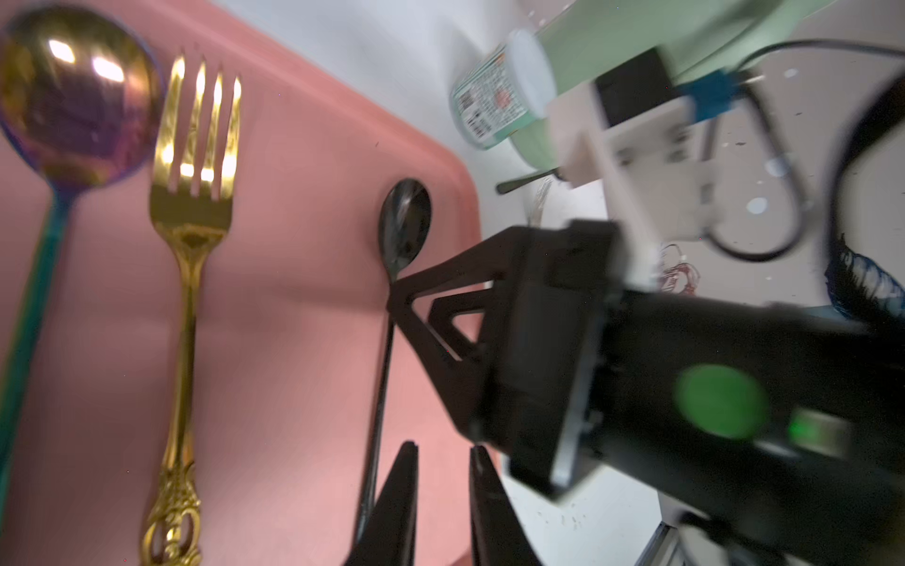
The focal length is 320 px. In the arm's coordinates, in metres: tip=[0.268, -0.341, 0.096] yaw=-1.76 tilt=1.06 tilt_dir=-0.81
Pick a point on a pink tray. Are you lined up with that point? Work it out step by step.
Pink tray: at (293, 287)
Going straight down, the gripper lands at: (447, 455)
Gap right in the image ~ -0.021 m
Gap up in the image ~ 0.062 m
Image right, in the arm's axes = (cos(yaw), sin(yaw)) = (cos(-1.76), sin(-1.76)) = (-0.188, -0.982)
Image up, in the arm's axes = (-sin(yaw), cos(yaw)) = (0.982, -0.188)
Move = gap right * image right + gap up * image up = -0.021 * (-0.188, -0.982) + 0.062 * (0.982, -0.188) = (0.065, 0.009) m
Target = tip + move = (0.268, -0.341) + (0.065, 0.009) = (0.333, -0.332) m
Distance to move = sqrt(0.065**2 + 0.009**2) = 0.066 m
Lined up (within 0.02 m)? 0.066 >= 0.02, so no
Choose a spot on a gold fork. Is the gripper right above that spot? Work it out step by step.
Gold fork: at (190, 219)
Going straight down, the gripper lands at: (447, 455)
Gap right in the image ~ -0.066 m
Gap up in the image ~ 0.080 m
Image right, in the arm's axes = (cos(yaw), sin(yaw)) = (cos(-1.76), sin(-1.76)) = (-0.188, -0.982)
Image up, in the arm's axes = (-sin(yaw), cos(yaw)) = (0.982, -0.188)
Move = gap right * image right + gap up * image up = -0.066 * (-0.188, -0.982) + 0.080 * (0.982, -0.188) = (0.091, 0.050) m
Target = tip + move = (0.268, -0.341) + (0.091, 0.050) = (0.359, -0.291) m
Distance to move = sqrt(0.091**2 + 0.050**2) = 0.104 m
Lined up (within 0.02 m)? 0.104 >= 0.02, so no
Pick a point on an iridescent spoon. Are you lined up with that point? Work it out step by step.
Iridescent spoon: at (80, 77)
Going straight down, the gripper lands at: (447, 455)
Gap right in the image ~ -0.102 m
Gap up in the image ~ 0.106 m
Image right, in the arm's axes = (cos(yaw), sin(yaw)) = (cos(-1.76), sin(-1.76)) = (-0.188, -0.982)
Image up, in the arm's axes = (-sin(yaw), cos(yaw)) = (0.982, -0.188)
Move = gap right * image right + gap up * image up = -0.102 * (-0.188, -0.982) + 0.106 * (0.982, -0.188) = (0.123, 0.080) m
Target = tip + move = (0.268, -0.341) + (0.123, 0.080) = (0.391, -0.261) m
Distance to move = sqrt(0.123**2 + 0.080**2) = 0.147 m
Lined up (within 0.02 m)? 0.147 >= 0.02, so no
